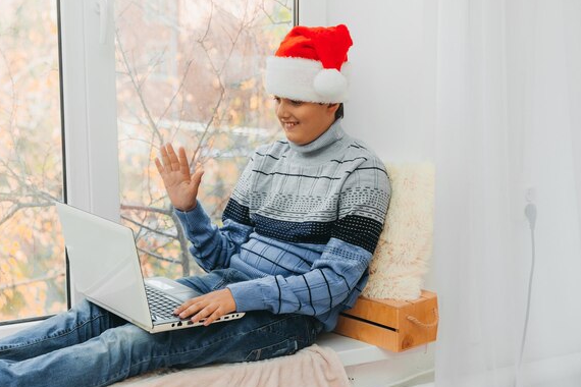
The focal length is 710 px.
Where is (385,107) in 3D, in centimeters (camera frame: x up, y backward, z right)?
(23, -188, 25)

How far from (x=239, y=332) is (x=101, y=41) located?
810 mm

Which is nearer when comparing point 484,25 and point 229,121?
point 484,25

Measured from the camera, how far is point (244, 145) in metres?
2.04

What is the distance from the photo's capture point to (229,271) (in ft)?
5.55

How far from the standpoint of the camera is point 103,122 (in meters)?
1.79

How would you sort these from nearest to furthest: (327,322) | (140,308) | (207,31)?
1. (140,308)
2. (327,322)
3. (207,31)

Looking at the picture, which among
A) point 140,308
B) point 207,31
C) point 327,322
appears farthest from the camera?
point 207,31

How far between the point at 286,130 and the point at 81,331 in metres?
0.66

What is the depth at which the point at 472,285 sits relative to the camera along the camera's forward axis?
139 cm

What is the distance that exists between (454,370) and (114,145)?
997 millimetres

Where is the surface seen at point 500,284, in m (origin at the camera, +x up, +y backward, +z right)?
(-0.18, -1.40, 0.42)

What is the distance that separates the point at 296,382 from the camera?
148 cm

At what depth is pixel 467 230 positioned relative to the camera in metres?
1.38

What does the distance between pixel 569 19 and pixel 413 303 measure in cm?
69

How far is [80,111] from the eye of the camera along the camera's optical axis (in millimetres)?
1765

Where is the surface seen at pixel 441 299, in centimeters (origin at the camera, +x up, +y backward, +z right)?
(-21, -140, 30)

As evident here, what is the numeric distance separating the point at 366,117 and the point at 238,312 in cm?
76

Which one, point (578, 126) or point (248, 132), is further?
point (248, 132)

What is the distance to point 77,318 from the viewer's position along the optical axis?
150 centimetres

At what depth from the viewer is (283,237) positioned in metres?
1.68

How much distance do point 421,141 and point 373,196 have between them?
0.22 meters

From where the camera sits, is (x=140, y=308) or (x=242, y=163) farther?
(x=242, y=163)
